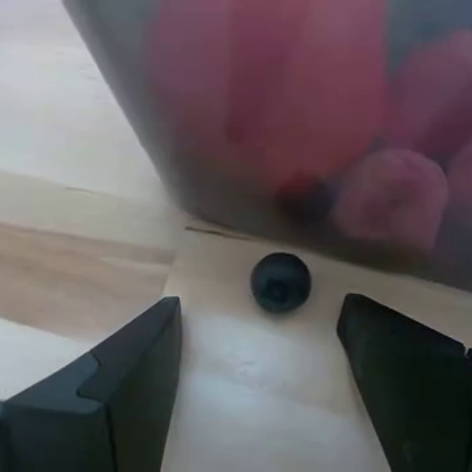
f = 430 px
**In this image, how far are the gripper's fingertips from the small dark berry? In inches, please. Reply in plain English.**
0.4 inches away.

